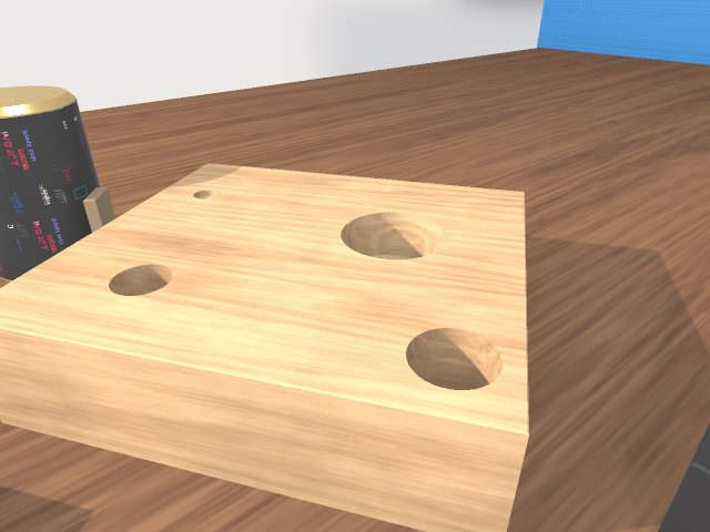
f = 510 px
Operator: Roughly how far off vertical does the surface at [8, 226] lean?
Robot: around 0 degrees
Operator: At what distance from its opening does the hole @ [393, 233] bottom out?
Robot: around 3 cm
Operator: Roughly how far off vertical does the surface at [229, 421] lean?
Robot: around 0 degrees
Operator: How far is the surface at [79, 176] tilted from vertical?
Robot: around 0 degrees
